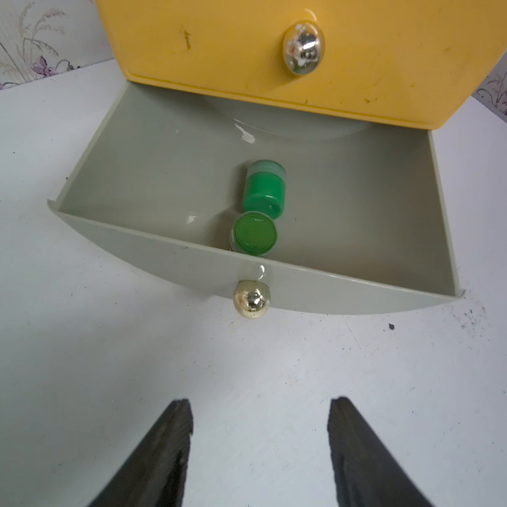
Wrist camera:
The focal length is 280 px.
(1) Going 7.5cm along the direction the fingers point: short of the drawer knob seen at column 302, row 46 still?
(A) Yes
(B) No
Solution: (A) Yes
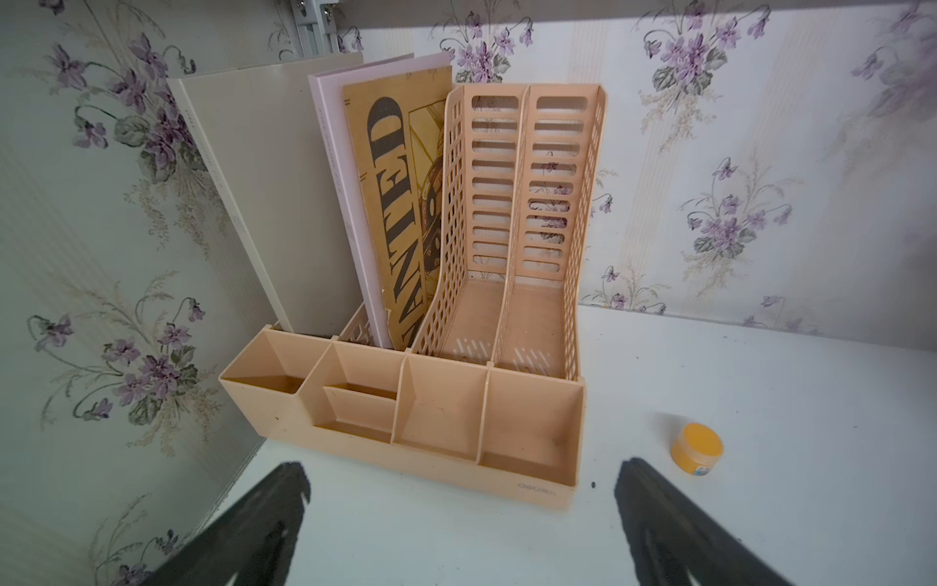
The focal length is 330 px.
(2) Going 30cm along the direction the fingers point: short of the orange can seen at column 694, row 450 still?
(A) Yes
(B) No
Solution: (B) No
